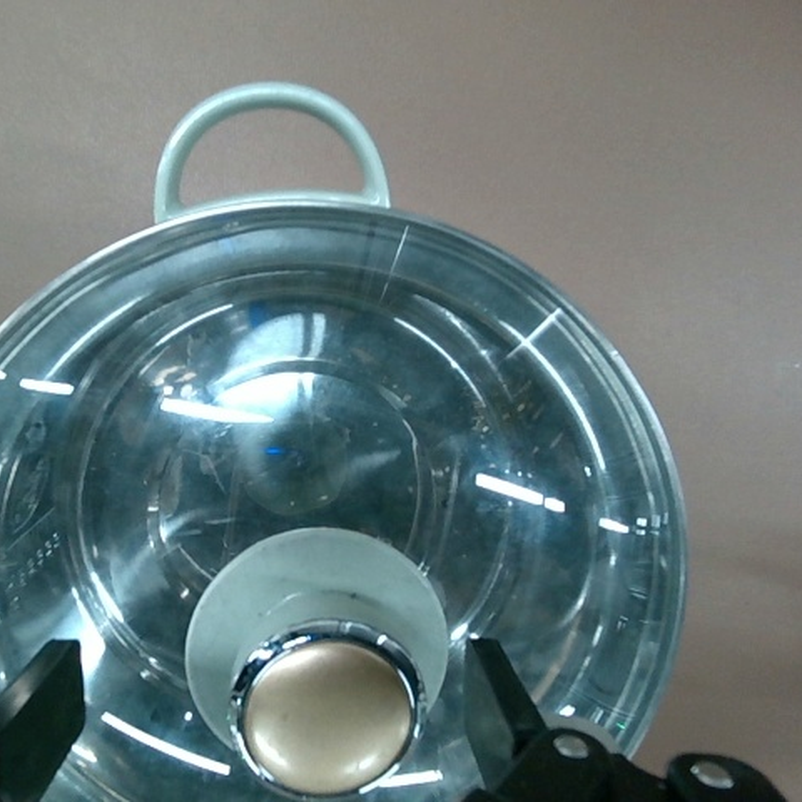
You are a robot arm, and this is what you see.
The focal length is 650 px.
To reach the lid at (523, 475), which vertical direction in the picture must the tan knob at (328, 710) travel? Up.
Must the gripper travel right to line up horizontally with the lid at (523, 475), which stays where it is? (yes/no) Yes.
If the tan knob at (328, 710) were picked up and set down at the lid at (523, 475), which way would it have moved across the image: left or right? Right.
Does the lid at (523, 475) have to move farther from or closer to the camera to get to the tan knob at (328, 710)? Closer.
